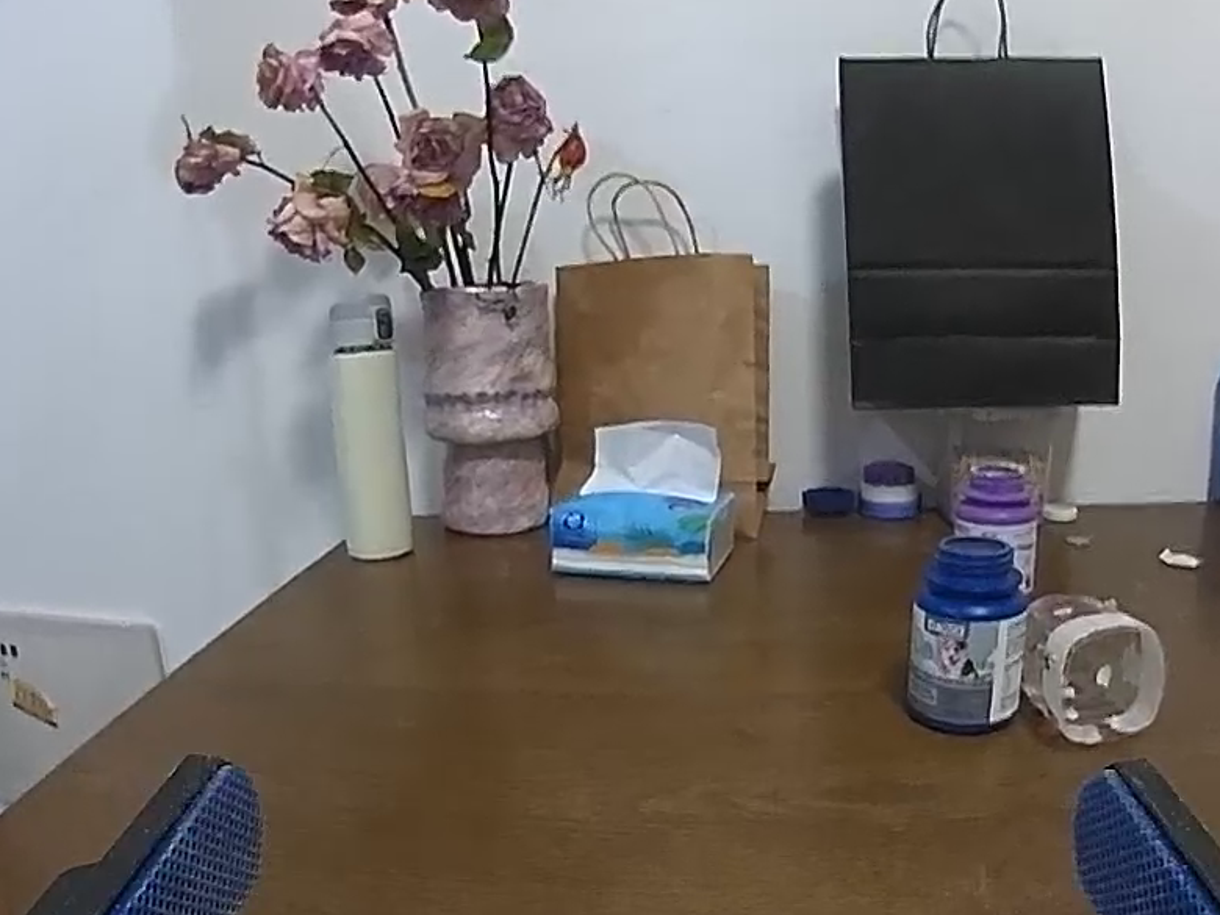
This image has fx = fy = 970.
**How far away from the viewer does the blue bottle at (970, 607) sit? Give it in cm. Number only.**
47.9

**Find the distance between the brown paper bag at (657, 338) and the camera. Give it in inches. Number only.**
35.4

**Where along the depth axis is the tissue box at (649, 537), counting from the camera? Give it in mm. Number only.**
754

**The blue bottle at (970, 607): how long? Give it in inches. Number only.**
4.2

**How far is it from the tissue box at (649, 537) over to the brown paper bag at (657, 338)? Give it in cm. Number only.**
23.0

